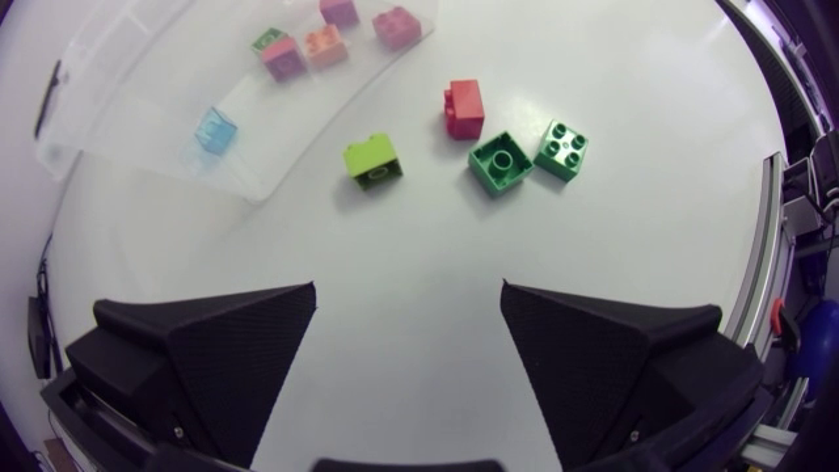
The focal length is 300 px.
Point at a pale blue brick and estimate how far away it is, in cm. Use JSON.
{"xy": [215, 129], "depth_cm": 12.7}
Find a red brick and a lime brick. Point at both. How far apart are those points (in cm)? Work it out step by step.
Red brick: at (462, 108), depth ≈ 18.2 cm
Lime brick: at (374, 159), depth ≈ 18.0 cm
Gap across the image ≈ 6.6 cm
Depth gap = 18.2 - 18.0 = 0.2 cm
Distance = sqrt(gap across the image^2 + depth gap^2) = sqrt(6.6^2 + 0.2^2) = 6.6 cm
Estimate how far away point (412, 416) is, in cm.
17.1
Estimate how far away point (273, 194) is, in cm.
21.8
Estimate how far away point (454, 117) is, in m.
0.188
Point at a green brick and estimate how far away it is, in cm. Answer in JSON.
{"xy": [500, 163], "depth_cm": 19.1}
